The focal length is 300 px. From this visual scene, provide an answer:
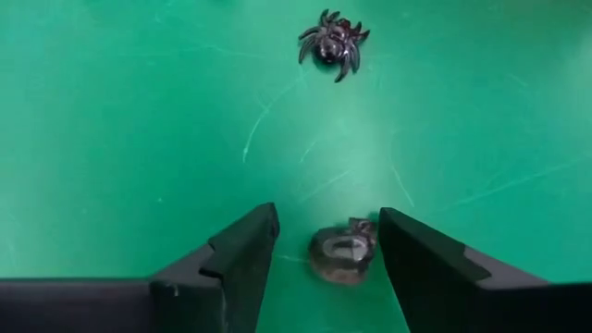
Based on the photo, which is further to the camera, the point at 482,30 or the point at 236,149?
the point at 482,30

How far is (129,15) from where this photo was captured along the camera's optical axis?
0.117 meters

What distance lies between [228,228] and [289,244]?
28 millimetres

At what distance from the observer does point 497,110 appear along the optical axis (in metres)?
0.119

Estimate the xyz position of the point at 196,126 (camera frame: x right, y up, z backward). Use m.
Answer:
(-0.038, 0.015, -0.109)

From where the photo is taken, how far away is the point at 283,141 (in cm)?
10.8

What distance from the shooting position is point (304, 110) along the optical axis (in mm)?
111

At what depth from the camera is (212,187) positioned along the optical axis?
104mm

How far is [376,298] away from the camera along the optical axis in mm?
101

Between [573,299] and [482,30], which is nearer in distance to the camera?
[573,299]

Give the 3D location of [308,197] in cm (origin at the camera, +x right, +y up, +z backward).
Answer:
(0.3, -1.0, -10.4)

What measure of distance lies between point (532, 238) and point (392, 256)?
0.060 meters

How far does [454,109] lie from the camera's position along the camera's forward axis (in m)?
0.118

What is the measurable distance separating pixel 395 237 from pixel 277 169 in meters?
0.045

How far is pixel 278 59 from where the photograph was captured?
0.116 metres

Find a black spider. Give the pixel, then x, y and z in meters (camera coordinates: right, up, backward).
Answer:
(334, 42), at (0.014, 0.050, -0.120)

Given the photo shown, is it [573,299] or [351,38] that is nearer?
[573,299]
